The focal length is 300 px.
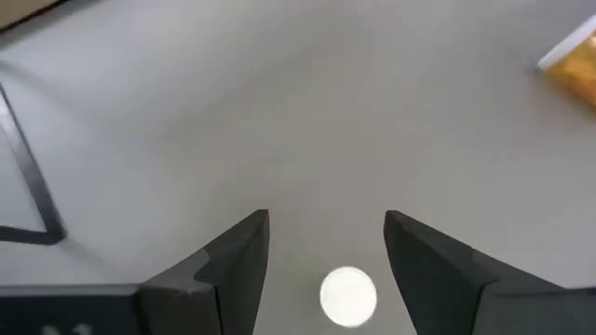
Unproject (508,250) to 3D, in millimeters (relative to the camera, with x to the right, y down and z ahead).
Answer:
(141, 55, 202)

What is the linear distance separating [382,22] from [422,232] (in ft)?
0.768

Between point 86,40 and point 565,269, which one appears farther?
point 86,40

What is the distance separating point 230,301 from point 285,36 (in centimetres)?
24.5

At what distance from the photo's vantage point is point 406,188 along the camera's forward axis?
0.218m

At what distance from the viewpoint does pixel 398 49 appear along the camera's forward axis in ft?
0.833

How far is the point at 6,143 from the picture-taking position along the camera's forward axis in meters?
0.242

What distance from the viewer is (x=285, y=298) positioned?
0.656ft

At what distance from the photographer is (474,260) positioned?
6.8cm

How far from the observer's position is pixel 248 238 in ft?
0.263

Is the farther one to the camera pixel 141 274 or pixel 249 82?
pixel 249 82

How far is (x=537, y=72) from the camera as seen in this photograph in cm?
24.1

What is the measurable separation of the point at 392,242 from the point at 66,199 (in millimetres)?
245

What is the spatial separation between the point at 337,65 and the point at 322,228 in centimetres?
13.5

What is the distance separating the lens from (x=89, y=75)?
260mm

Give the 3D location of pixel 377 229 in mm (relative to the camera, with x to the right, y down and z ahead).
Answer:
(54, 41, 211)

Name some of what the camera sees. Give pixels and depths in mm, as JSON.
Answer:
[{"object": "white cap", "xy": [347, 297], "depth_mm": 140}]

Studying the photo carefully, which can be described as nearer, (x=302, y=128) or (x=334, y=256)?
(x=334, y=256)
